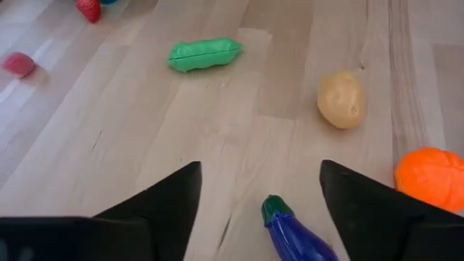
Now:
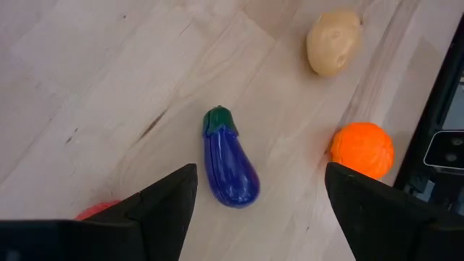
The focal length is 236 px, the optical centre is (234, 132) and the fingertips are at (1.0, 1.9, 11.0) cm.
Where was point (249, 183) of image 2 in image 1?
[325, 258]
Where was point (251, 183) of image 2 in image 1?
[327, 258]
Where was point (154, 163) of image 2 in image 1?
out of view
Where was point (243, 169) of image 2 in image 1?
[314, 247]
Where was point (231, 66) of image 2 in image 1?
[267, 156]
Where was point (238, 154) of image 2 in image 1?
[302, 233]
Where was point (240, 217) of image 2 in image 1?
out of view
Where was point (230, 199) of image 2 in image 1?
out of view
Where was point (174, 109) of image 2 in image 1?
[237, 210]
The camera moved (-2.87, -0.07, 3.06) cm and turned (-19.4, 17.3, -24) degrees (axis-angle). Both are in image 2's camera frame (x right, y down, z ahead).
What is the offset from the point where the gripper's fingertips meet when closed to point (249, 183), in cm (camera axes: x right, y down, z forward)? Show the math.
Match in image 1: (325, 258)
Lens distortion: small
With the camera's turn undone = (325, 258) rotated by (19.4, -17.3, 24) degrees = (211, 175)
Disparity in x = 211 - 249 = -38 px
Pixels from centre = 211 - 234 = -23 px
Depth = (focal length * move right - pixels from centre * move ahead) / disparity = (236 * (-2.87) - (-23) * 3.06) / (-38) = (-677.32 - (-70.38)) / (-38) = -606.94 / (-38) = 16.0 cm
Right of the camera = (x - centre x) * depth / focal length = (249 - 234) * 16.0 / 236 = 1.0 cm
Down from the camera = (y - centre y) * depth / focal length = (183 - 132) * 16.0 / 236 = 3.5 cm
From the fingertips = (right, down, depth) - fingertips = (1.0, 3.5, 16.0) - (1.0, 1.9, 11.0) = (0.0, 1.6, 5.0) cm
Is that point where the fingertips would close? no
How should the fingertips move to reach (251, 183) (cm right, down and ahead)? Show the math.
Match in image 1: (327, 258)
Lens distortion: small
With the camera's turn undone = (327, 258) rotated by (19.4, -17.3, 24) degrees = (212, 175)
Disparity in x = 212 - 251 = -39 px
Pixels from centre = 212 - 234 = -22 px
Depth = (focal length * move right - pixels from centre * move ahead) / disparity = (236 * (-2.87) - (-22) * 3.06) / (-39) = (-677.32 - (-67.32)) / (-39) = -610 / (-39) = 15.6 cm
Right of the camera = (x - centre x) * depth / focal length = (251 - 234) * 15.6 / 236 = 1.1 cm
Down from the camera = (y - centre y) * depth / focal length = (183 - 132) * 15.6 / 236 = 3.4 cm
From the fingertips = (right, down, depth) - fingertips = (1.1, 3.4, 15.6) - (1.0, 1.9, 11.0) = (0.1, 1.5, 4.6) cm
Is that point where the fingertips would close? no
